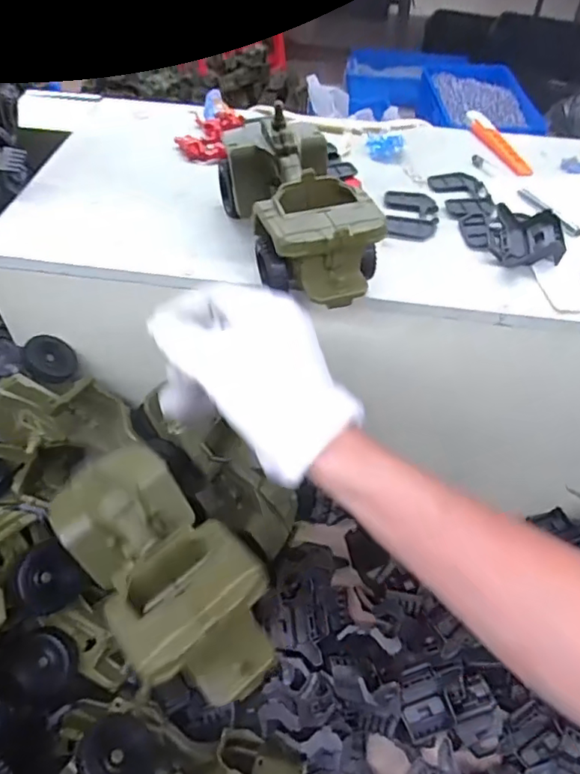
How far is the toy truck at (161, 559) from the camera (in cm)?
33.8
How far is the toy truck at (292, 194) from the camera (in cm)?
41.5
